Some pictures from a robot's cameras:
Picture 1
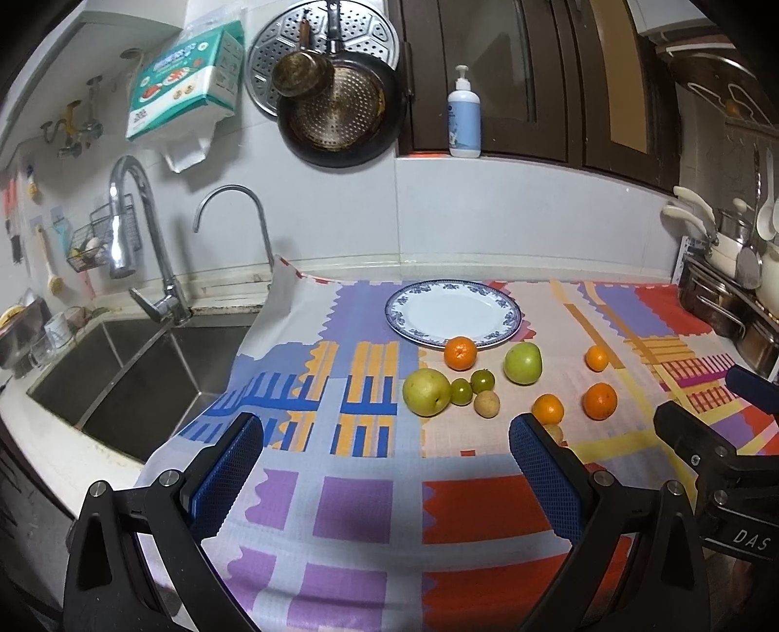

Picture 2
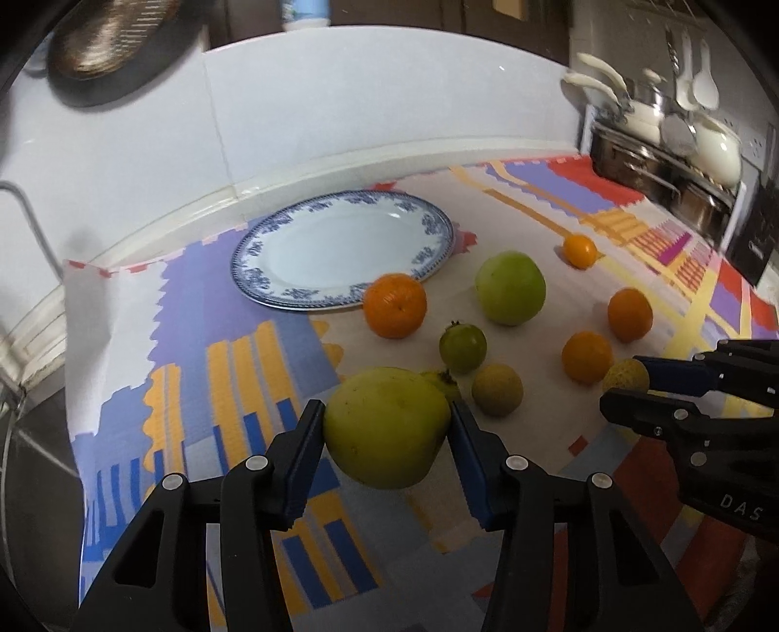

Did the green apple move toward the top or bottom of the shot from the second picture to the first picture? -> Bottom
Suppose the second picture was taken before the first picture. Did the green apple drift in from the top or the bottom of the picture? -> The top
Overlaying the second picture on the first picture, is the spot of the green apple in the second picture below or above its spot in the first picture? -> Above
